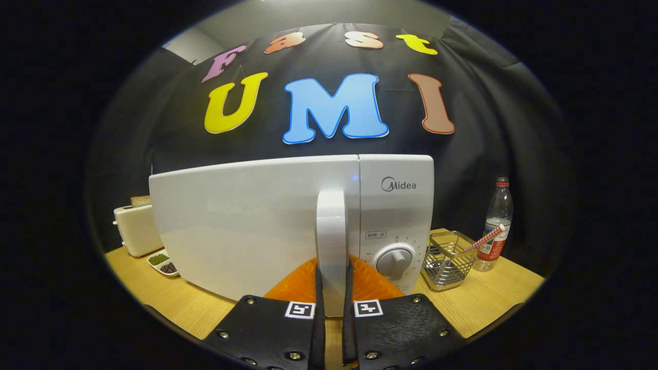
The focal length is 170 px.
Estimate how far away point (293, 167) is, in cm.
13.3
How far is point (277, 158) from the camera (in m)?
0.487
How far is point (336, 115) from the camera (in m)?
0.454
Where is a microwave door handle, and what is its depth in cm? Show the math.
Position in the image: (331, 241)
Opposite edges: (316, 254), (348, 252)
Size in pixels = sqrt((348 - 316)**2 + (254 - 252)**2) = 32 px
Physical size ~ 2.2 cm
Distance from the camera = focal length * physical size / size in pixels = 170 * 2.2 / 32 = 11.7 cm
